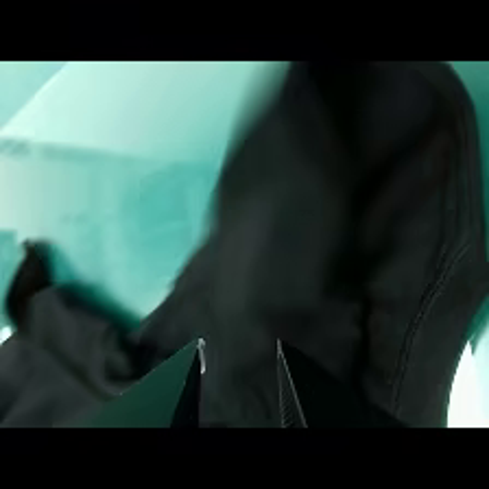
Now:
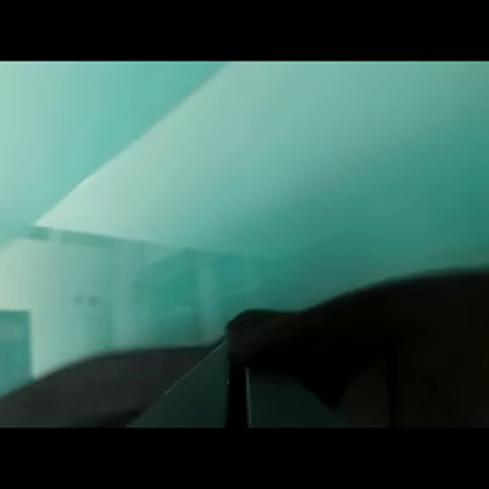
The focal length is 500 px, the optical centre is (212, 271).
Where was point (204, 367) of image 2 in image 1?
on the gripper
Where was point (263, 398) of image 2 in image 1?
on the gripper
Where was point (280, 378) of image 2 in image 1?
on the gripper
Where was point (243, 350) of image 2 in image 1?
on the gripper
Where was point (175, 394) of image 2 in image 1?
on the gripper
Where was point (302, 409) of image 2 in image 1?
on the gripper
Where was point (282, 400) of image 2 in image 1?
on the gripper
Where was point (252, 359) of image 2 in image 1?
on the gripper
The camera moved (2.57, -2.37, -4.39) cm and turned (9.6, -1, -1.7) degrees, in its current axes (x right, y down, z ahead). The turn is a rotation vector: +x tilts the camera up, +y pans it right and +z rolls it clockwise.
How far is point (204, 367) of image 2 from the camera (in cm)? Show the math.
Match in image 1: it moves with the camera, so can't triangulate
Depth: about 13.8 cm
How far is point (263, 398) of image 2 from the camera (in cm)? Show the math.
Match in image 1: it moves with the camera, so can't triangulate
Depth: about 11.8 cm
